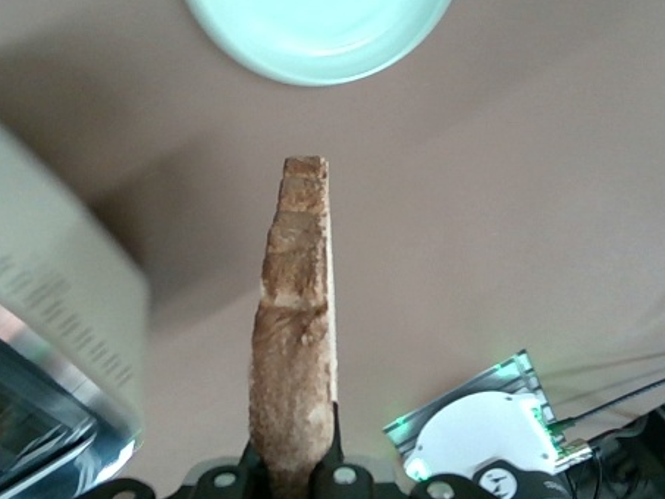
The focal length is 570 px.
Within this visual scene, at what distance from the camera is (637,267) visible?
650mm

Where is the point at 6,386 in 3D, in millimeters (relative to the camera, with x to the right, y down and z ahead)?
(-179, 75, 316)

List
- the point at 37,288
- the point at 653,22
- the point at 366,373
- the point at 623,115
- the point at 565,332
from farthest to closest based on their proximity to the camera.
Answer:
the point at 565,332 → the point at 366,373 → the point at 623,115 → the point at 653,22 → the point at 37,288

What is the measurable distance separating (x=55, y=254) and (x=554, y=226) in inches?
18.35

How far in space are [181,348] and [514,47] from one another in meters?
0.41

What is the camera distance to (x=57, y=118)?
1.364 ft

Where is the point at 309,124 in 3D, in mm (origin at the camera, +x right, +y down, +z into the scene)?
(-19, -104, 465)

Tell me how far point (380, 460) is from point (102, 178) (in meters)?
0.49

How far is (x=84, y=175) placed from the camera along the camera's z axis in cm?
44.3

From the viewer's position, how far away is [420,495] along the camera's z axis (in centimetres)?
11.1

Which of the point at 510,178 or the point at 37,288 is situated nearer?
the point at 37,288

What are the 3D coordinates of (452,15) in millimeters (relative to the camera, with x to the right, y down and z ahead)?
(96, -188, 445)

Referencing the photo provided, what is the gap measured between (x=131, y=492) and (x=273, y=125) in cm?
37.7

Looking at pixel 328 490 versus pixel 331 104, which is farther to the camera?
pixel 331 104

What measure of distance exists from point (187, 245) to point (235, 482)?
1.304ft

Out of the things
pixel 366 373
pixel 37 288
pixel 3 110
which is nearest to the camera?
pixel 37 288

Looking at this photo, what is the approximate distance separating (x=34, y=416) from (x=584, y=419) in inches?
27.28

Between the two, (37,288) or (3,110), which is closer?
(37,288)

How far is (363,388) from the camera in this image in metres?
0.65

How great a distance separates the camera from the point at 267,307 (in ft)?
0.45

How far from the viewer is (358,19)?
1.382 ft

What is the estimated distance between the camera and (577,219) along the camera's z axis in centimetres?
59.1

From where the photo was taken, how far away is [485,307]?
625mm
